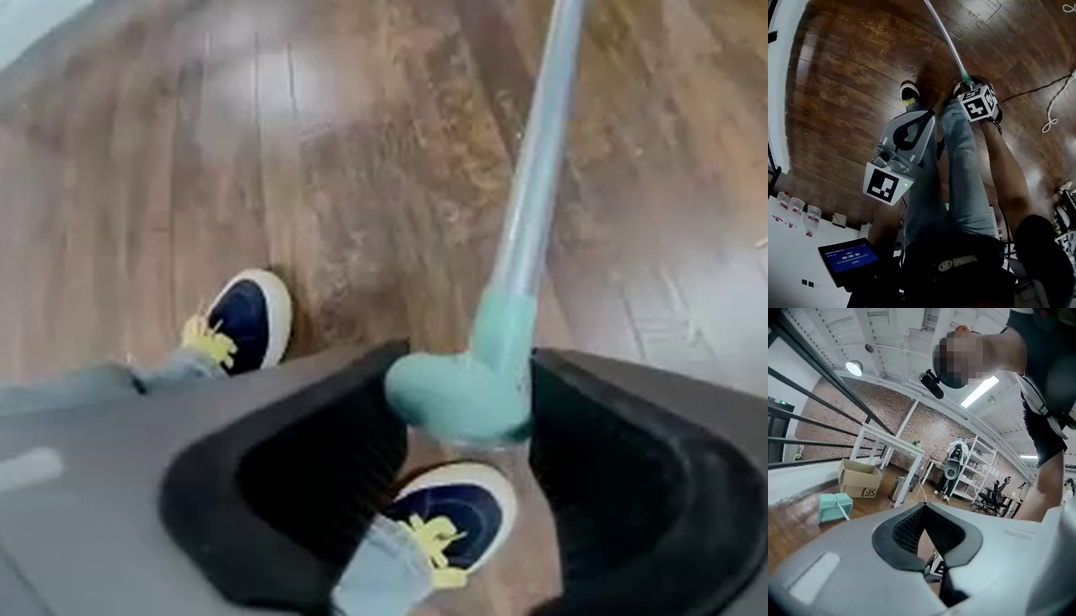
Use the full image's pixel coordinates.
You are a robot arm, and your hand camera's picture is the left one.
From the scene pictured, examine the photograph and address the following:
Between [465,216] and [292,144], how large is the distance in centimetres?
25.4

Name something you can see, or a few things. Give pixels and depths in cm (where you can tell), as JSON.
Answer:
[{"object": "handle", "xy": [536, 123]}, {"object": "floor", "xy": [231, 96], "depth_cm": 56.4}]

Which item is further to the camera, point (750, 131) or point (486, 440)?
point (750, 131)

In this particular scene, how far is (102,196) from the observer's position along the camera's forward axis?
64.3cm

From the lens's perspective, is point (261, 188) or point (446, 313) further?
point (261, 188)

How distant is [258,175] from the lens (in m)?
0.53

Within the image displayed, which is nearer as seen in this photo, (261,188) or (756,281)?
(756,281)

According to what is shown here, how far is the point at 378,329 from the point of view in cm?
46.5

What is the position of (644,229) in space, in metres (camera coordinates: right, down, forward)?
(0.264, -0.066, 0.365)

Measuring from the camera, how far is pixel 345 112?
1.617 feet

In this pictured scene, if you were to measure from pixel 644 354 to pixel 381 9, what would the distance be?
559 mm

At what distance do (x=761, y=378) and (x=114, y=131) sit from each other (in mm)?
988

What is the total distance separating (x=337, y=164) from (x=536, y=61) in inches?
11.04

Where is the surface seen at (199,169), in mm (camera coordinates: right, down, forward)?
(-273, -182, 569)

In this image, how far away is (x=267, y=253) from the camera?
1.702 ft

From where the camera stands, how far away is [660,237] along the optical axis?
359mm

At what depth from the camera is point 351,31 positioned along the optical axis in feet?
1.64

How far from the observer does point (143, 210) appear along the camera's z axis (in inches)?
23.72
